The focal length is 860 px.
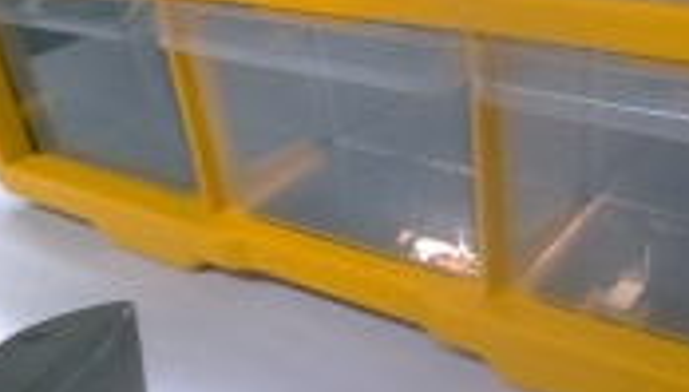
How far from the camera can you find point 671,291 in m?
0.22

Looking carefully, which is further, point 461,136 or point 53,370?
point 461,136

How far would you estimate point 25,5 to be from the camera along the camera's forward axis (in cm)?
33.9

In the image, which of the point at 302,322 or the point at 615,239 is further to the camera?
the point at 302,322

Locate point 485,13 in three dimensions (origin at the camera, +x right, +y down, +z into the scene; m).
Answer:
(0.036, -0.045, 0.217)

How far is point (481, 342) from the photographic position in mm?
256

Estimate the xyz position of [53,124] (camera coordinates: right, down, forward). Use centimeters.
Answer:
(-12.0, -2.9, 38.8)

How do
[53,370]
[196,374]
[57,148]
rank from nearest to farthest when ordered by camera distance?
1. [53,370]
2. [196,374]
3. [57,148]

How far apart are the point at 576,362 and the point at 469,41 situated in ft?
0.31

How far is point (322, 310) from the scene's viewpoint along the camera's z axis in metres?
0.31

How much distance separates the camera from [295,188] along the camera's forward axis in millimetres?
305

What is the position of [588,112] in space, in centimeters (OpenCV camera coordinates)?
(5.9, -2.0, 20.5)

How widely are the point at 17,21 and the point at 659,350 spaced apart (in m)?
0.26

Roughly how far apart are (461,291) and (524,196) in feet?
0.13

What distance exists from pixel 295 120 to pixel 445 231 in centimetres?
6.3

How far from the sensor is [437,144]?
0.26 metres

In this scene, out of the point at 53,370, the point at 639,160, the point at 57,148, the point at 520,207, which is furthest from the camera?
the point at 57,148

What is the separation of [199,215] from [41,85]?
0.324ft

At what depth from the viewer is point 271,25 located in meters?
0.27

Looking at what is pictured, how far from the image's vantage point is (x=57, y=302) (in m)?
0.34

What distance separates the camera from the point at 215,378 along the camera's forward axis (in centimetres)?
28.4

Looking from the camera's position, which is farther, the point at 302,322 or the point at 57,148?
the point at 57,148
